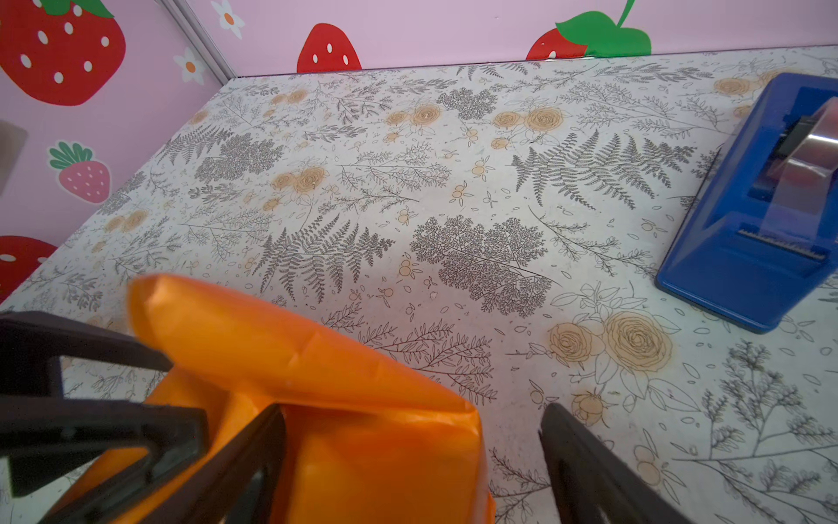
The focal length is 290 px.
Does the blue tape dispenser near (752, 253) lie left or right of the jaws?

right

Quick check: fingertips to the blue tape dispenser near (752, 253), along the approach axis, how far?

0.077 metres

